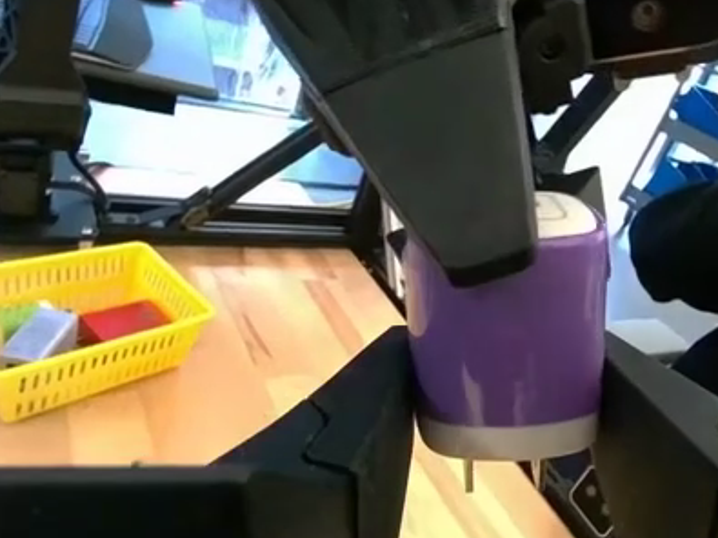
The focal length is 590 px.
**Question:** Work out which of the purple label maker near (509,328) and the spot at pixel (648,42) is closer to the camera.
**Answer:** The purple label maker near (509,328).

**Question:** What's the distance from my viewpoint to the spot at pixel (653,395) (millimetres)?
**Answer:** 73 mm.

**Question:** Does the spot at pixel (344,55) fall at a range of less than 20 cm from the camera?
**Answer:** Yes.

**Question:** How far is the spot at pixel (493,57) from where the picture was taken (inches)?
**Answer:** 3.0 in.

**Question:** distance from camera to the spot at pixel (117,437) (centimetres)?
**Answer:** 43.1 cm.

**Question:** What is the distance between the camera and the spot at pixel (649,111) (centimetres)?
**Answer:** 328.1 cm.

